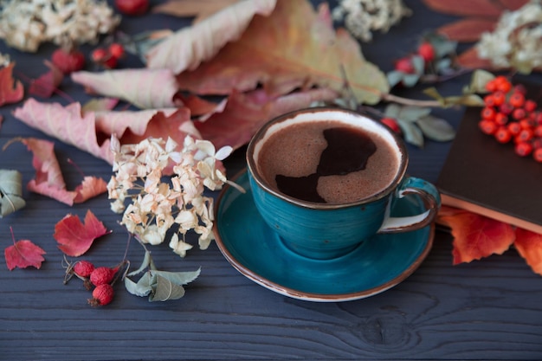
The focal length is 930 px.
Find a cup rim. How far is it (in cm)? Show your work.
Location: (325, 205)
Edges: (246, 157), (407, 165)
Apparent size = √((407 − 246)² + (165 − 157)²) = 161 px
True size ≈ 9.9 cm
Distance from the camera = focal length × true size / apparent size = 930 × 9.9 / 161 = 57.2 cm
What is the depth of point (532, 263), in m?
0.59
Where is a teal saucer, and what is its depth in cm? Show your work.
Location: (309, 272)
Edges: (216, 239), (416, 267)
Apparent size = √((416 − 216)² + (267 − 239)²) = 202 px
True size ≈ 12.8 cm
Distance from the camera = focal length × true size / apparent size = 930 × 12.8 / 202 = 58.9 cm
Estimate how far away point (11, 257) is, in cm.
59.7
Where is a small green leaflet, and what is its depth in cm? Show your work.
Location: (158, 281)
Edges: (124, 280), (195, 279)
Apparent size = √((195 − 124)² + (280 − 279)²) = 71 px
True size ≈ 4.3 cm
Distance from the camera = focal length × true size / apparent size = 930 × 4.3 / 71 = 56.3 cm
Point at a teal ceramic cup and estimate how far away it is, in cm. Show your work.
Location: (342, 215)
Edges: (248, 173), (437, 209)
Apparent size = √((437 − 248)² + (209 − 173)²) = 192 px
True size ≈ 11.7 cm
Distance from the camera = focal length × true size / apparent size = 930 × 11.7 / 192 = 56.7 cm
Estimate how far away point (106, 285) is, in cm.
57.1
